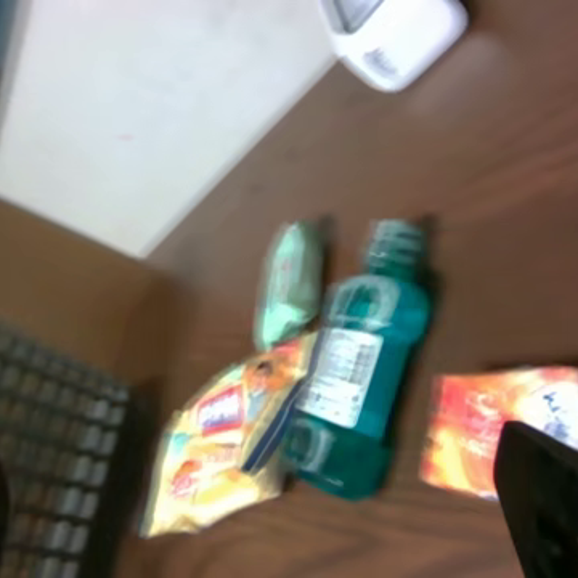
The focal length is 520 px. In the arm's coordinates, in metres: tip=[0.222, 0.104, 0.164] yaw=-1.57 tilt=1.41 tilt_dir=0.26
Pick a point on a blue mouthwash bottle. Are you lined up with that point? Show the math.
Blue mouthwash bottle: pixel (378, 307)
Where the gripper would land if lowered vertically: right of the picture
Gap right in the picture: about -0.061 m
Gap up in the picture: about 0.174 m
Picture right, in the arm's axes = (cos(yaw), sin(yaw)) = (cos(-1.57), sin(-1.57)) = (0.001, -1.000)
Picture up, in the arm's axes = (-sin(yaw), cos(yaw)) = (1.000, 0.001)
Move = gap right * picture right + gap up * picture up = -0.061 * (0.001, -1.000) + 0.174 * (1.000, 0.001) = (0.174, 0.061) m
New position = tip + move = (0.222, 0.104) + (0.174, 0.061) = (0.396, 0.165) m
Distance to move = sqrt(0.174^2 + 0.061^2) = 0.184 m
Lined up (within 0.02 m)? 0.184 >= 0.02, so no
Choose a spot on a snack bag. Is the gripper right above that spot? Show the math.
Snack bag: pixel (217, 472)
Where the gripper would land if lowered vertically: right of the picture
Gap right in the picture: about -0.235 m
Gap up in the picture: about 0.147 m
Picture right, in the arm's axes = (cos(yaw), sin(yaw)) = (cos(-1.57), sin(-1.57)) = (0.001, -1.000)
Picture up, in the arm's axes = (-sin(yaw), cos(yaw)) = (1.000, 0.001)
Move = gap right * picture right + gap up * picture up = -0.235 * (0.001, -1.000) + 0.147 * (1.000, 0.001) = (0.147, 0.235) m
New position = tip + move = (0.222, 0.104) + (0.147, 0.235) = (0.369, 0.339) m
Distance to move = sqrt(0.147^2 + 0.235^2) = 0.277 m
Lined up (within 0.02 m)? 0.277 >= 0.02, so no
